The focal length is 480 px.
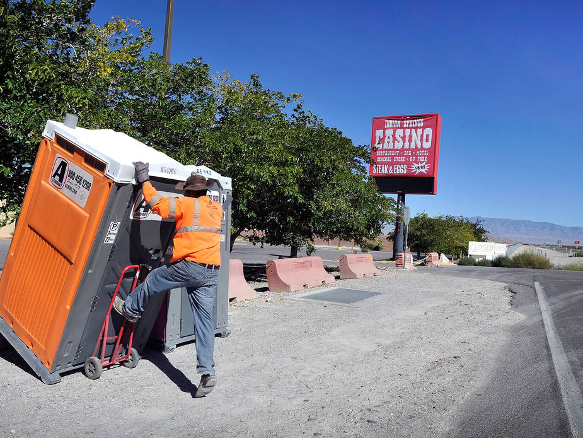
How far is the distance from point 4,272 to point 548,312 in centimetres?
990

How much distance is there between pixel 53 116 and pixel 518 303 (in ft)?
34.3

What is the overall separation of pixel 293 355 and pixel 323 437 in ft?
7.27

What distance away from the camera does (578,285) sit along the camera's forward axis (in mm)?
16767

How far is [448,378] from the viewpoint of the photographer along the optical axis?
5.16m

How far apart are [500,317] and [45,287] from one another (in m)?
8.01

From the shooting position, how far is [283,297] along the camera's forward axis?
1043cm

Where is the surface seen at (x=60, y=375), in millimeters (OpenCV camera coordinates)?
(-2147, 1452, 4378)

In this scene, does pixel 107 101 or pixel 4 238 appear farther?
pixel 4 238

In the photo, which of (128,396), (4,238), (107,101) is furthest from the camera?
(4,238)

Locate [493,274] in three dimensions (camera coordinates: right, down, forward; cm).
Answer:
(883, 241, 2144)

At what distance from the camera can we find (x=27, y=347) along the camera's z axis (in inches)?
177

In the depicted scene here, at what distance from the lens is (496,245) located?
44.4 meters

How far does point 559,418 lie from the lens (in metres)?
4.12

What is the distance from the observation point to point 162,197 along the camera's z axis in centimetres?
419

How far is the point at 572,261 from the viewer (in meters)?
38.1

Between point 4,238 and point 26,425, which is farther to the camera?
point 4,238

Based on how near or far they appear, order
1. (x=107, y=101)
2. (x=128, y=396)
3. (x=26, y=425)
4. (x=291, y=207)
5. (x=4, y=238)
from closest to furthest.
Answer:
(x=26, y=425) < (x=128, y=396) < (x=107, y=101) < (x=291, y=207) < (x=4, y=238)

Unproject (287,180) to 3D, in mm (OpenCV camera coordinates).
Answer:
(-122, -1002, 12491)

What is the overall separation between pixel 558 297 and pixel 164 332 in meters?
11.3

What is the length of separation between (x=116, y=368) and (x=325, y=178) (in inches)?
422

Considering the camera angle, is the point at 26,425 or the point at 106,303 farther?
the point at 106,303

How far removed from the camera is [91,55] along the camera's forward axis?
837cm
